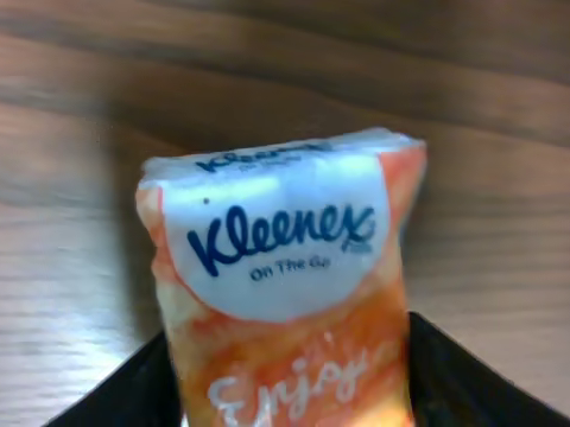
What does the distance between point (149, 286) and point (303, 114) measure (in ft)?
0.185

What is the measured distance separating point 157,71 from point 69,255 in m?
0.047

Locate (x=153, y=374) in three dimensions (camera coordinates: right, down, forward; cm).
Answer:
(-2.5, 3.1, 7.3)

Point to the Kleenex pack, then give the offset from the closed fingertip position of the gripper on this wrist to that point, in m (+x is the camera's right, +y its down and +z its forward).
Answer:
(286, 237), offset (0.001, -0.030, -0.027)

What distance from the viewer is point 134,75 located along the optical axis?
0.082 meters

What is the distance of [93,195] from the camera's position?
0.286ft

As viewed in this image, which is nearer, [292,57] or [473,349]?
[292,57]

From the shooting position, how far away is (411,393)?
8.6 cm

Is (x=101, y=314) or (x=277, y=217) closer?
(x=277, y=217)

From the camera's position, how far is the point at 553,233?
0.112m

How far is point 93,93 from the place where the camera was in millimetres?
81

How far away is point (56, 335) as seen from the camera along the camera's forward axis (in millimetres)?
95

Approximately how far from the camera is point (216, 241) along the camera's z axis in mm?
66

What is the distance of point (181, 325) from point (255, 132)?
46 mm

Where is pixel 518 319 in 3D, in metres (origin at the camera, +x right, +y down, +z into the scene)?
(0.072, 0.033, 0.119)

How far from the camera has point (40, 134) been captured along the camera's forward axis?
3.22 inches

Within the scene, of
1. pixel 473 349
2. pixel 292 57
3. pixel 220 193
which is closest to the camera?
pixel 220 193

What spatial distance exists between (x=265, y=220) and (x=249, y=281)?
0.037 feet
